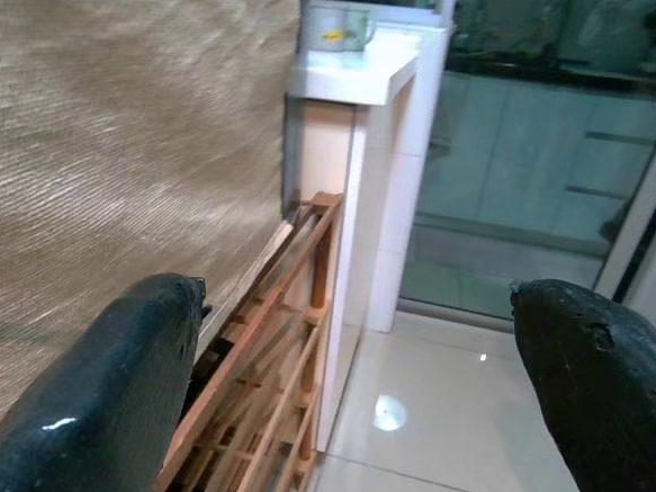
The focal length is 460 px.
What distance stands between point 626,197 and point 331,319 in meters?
0.828

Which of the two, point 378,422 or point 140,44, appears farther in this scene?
point 378,422

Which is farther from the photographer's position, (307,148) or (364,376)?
(364,376)

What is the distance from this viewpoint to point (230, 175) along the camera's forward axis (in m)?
0.315

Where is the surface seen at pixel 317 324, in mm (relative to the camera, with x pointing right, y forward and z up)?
(-17, 709, -123)

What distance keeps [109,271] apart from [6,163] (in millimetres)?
67

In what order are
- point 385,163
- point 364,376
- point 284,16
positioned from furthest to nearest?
point 364,376
point 385,163
point 284,16

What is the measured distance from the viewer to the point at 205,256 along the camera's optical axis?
0.293m

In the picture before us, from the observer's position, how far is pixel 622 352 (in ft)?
0.223

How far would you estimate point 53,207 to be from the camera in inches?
6.72

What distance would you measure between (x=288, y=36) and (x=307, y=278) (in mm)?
381

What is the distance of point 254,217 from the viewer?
0.374 meters

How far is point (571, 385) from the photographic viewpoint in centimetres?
7.9

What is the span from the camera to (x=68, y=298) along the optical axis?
0.608 feet

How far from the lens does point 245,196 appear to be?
349 millimetres

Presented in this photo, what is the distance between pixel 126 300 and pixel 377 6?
40.65 inches

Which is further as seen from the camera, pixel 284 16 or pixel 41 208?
pixel 284 16

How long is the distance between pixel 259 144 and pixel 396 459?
2.579 feet

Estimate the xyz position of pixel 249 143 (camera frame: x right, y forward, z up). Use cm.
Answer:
(-5.9, 33.8, 7.6)

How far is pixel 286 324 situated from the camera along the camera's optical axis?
60.4 centimetres

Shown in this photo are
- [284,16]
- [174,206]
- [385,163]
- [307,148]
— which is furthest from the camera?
[385,163]

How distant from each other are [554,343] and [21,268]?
0.172 metres

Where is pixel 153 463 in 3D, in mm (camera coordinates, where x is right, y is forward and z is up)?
(-30, 76, -37)
